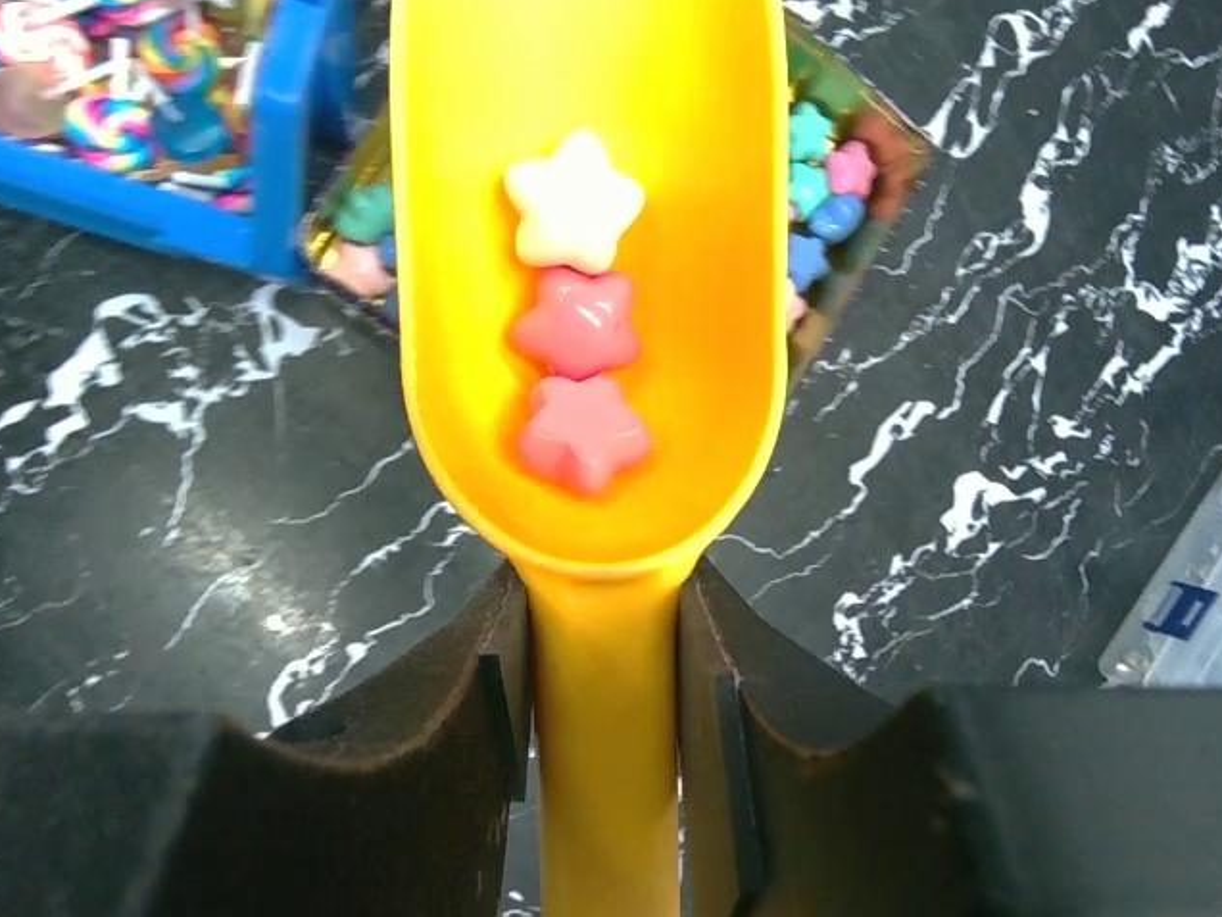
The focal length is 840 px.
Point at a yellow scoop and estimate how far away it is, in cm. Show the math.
Pixel: (654, 70)
Edges: (423, 455), (767, 455)
Apparent size = 767 - 423 = 344 px
True size ~ 5.3 cm
Distance = focal length * true size / apparent size = 840 * 5.3 / 344 = 12.9 cm
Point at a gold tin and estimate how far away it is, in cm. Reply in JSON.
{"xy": [829, 85], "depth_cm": 32.5}
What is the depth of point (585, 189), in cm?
14.1
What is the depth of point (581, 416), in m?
0.141
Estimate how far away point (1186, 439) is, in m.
0.413
